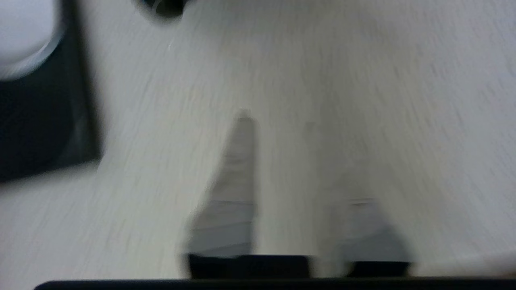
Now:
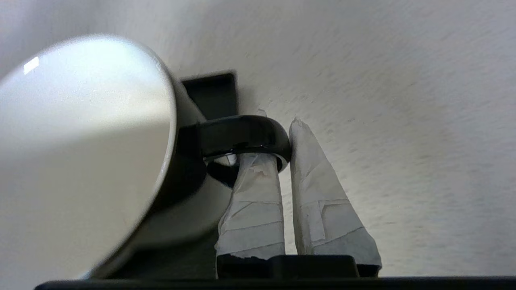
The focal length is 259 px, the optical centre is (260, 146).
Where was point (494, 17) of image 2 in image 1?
out of view
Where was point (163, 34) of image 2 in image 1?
out of view
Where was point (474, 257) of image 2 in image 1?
[277, 50]
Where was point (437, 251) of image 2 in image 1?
[249, 50]
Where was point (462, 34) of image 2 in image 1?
out of view
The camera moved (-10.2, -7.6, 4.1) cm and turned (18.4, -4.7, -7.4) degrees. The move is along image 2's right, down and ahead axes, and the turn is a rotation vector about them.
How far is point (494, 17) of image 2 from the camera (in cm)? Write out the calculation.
In image 1: out of view, so can't triangulate
Depth by eye ≈ 24.1 cm
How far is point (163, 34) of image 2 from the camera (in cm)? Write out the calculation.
In image 1: out of view, so can't triangulate
Depth by eye ≈ 29.1 cm
